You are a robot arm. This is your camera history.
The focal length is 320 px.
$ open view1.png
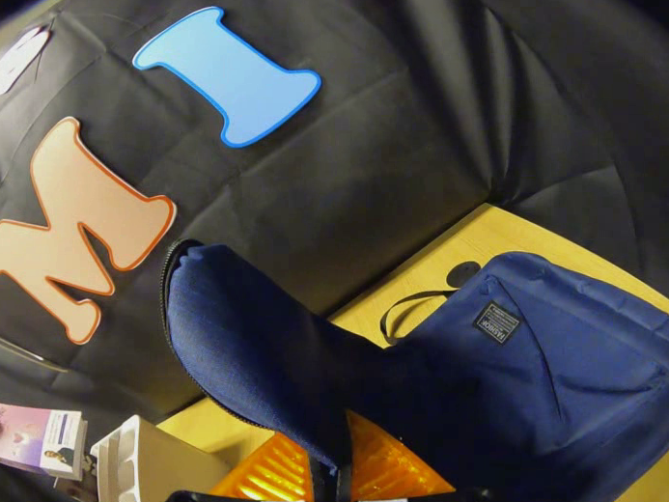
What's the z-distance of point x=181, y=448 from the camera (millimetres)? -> about 327 mm
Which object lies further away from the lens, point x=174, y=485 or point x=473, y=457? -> point x=174, y=485
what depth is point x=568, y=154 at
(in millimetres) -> about 449 mm
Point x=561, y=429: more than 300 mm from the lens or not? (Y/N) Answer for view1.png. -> N
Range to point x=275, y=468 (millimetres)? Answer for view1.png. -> about 77 mm
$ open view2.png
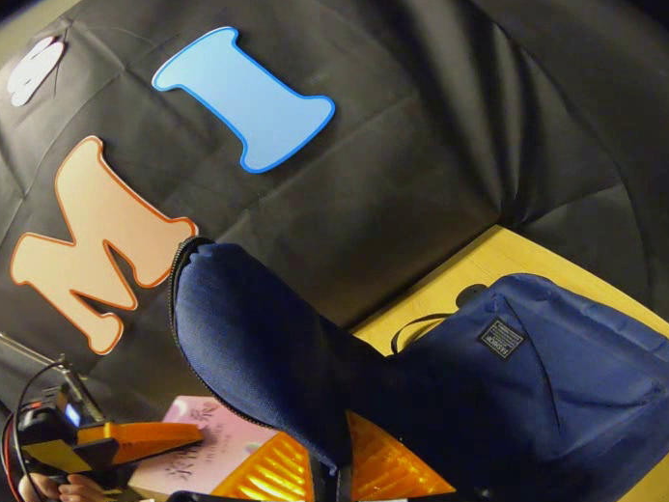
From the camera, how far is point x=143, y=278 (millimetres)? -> about 440 mm
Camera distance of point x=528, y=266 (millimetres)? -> about 381 mm
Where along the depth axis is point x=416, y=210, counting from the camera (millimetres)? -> about 480 mm
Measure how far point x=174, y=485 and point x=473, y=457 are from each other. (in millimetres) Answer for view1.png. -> about 377 mm
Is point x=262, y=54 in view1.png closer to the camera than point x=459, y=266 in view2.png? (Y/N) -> Y
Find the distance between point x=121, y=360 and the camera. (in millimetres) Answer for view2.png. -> about 486 mm
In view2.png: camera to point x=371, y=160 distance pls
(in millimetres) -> about 440 mm
